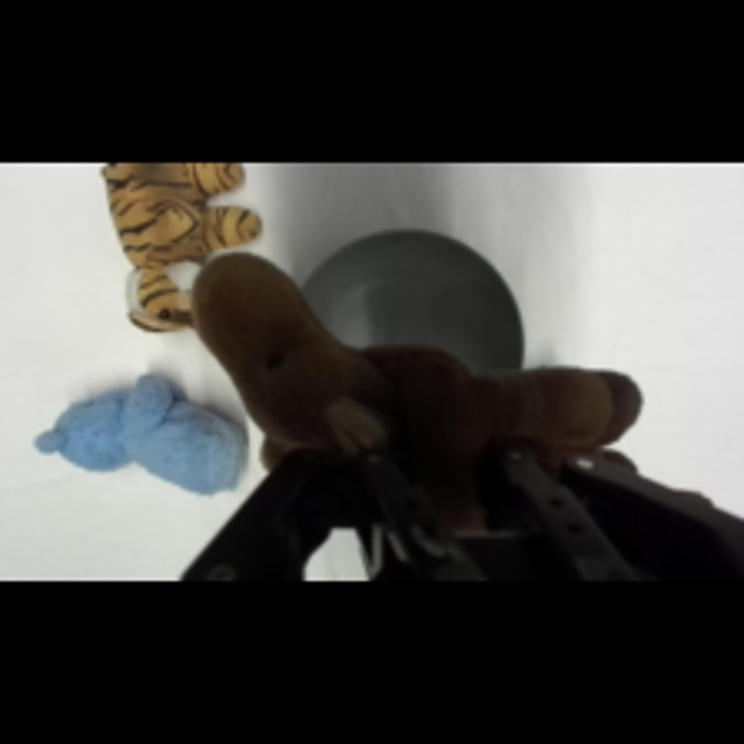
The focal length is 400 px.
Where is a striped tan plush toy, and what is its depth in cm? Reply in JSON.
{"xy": [174, 224], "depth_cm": 26.6}
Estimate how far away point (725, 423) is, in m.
0.38
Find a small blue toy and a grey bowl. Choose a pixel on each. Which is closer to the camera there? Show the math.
Small blue toy: at (157, 440), depth ≈ 29.4 cm
Grey bowl: at (436, 300), depth ≈ 33.0 cm
Compare the depths: 29.4 < 33.0
Closer: small blue toy
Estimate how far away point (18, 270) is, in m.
0.32
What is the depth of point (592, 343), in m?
0.36
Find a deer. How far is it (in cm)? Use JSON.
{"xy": [383, 400], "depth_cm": 13.8}
